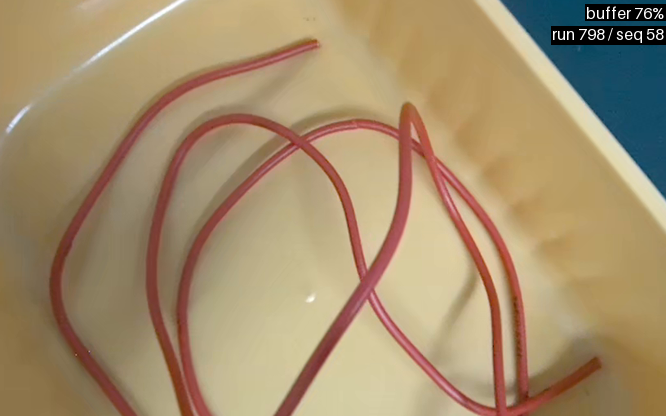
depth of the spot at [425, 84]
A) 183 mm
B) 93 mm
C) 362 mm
A) 183 mm
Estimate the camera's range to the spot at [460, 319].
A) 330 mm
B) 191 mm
B) 191 mm
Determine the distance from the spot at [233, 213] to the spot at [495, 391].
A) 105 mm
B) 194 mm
A) 105 mm
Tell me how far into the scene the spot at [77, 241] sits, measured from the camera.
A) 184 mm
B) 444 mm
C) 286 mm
A) 184 mm
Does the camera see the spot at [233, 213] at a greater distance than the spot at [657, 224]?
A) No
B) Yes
B) Yes
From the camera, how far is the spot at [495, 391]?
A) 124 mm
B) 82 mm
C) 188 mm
C) 188 mm
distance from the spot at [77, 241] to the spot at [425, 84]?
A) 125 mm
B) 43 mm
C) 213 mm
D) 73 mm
A) 125 mm
